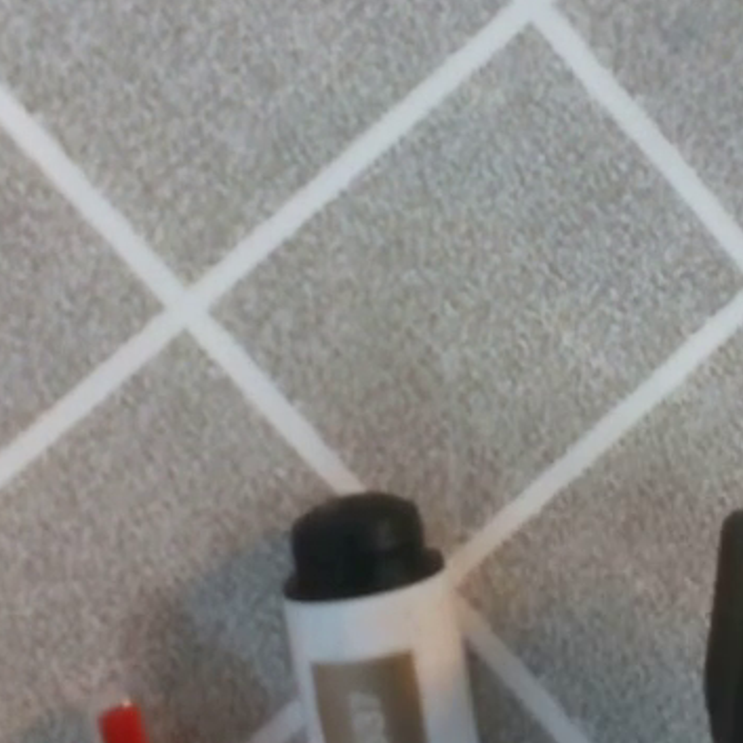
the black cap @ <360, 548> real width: 13 millimetres.
